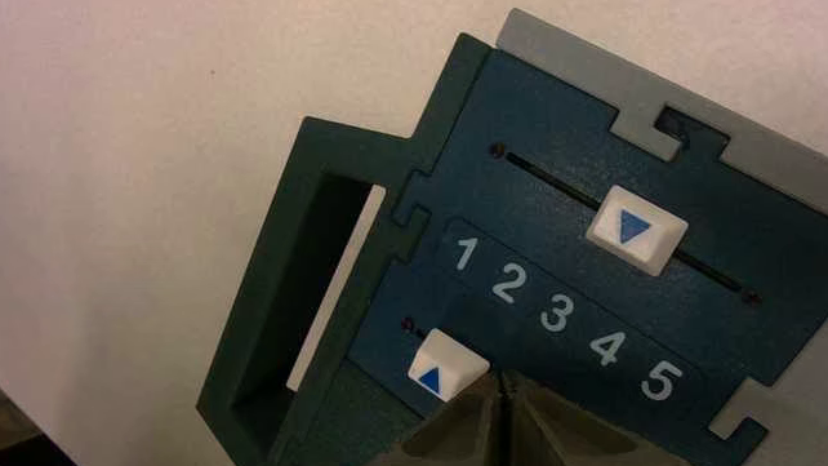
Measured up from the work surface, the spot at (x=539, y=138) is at 8.7 cm.
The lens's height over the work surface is 22.2 cm.
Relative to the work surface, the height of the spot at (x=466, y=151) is 8.7 cm.
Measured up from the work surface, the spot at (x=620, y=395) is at 8.6 cm.
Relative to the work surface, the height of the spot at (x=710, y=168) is 8.6 cm.
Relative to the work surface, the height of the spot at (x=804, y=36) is 0.0 cm.
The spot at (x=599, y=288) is 8.6 cm above the work surface.
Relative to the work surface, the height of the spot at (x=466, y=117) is 8.7 cm.
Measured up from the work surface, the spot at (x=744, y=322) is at 8.6 cm.
